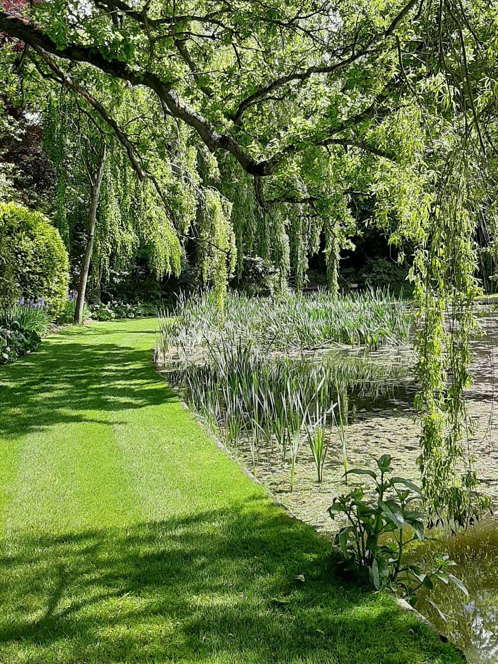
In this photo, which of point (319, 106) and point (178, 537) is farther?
point (319, 106)

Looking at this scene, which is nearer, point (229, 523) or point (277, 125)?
point (229, 523)

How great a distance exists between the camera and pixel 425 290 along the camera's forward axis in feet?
9.87

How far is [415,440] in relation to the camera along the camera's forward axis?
214 inches

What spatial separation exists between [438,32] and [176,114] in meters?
2.49

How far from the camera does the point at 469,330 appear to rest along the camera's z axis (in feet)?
10.1

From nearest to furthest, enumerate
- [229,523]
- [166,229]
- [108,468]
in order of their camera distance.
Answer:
[229,523] → [108,468] → [166,229]

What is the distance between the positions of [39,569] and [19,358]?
6.38 meters

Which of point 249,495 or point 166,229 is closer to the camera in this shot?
point 249,495

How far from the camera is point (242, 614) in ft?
9.39

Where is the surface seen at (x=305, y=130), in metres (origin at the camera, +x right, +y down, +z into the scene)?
(0.47, -1.70, 5.34)

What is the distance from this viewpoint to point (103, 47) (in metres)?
4.16

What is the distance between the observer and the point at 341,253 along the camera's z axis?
868 inches

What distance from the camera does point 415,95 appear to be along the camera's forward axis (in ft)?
9.16

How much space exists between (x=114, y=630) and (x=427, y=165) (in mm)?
2470

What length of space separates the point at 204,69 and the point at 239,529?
4428mm

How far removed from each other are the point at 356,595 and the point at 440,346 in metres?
1.22

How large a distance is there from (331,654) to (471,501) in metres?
1.61

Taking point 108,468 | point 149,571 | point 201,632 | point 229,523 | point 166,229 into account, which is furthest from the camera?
point 166,229

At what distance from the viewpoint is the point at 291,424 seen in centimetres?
555

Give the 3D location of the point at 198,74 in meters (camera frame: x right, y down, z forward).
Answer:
(-0.46, -2.39, 5.77)

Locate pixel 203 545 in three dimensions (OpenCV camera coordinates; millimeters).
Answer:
(-253, 1161, 3534)

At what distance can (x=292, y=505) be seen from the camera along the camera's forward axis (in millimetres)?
4270
